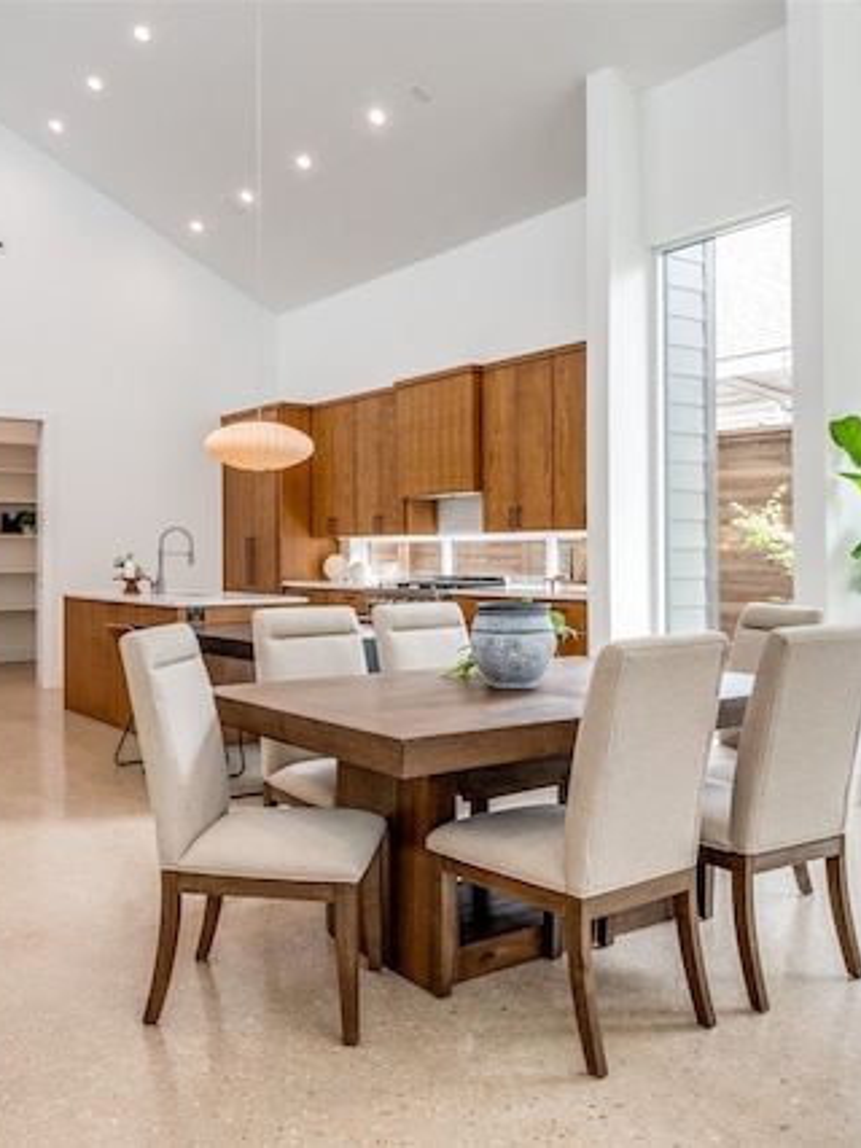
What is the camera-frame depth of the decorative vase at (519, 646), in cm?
296.7
